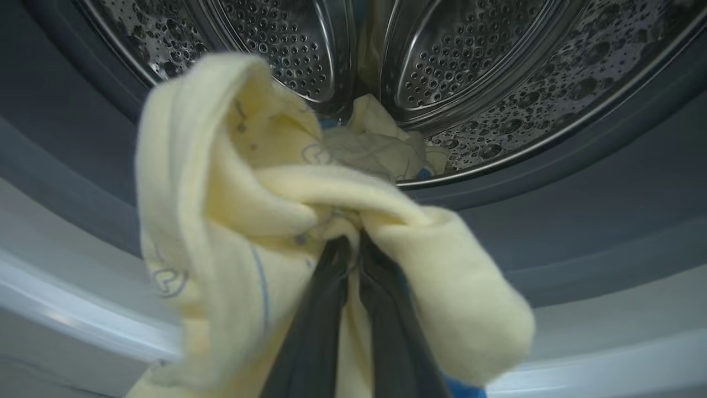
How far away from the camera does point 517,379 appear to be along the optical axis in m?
0.15

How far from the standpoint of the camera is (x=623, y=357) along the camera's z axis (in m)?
0.13

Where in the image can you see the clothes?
(221, 221)

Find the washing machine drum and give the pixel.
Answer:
(469, 67)
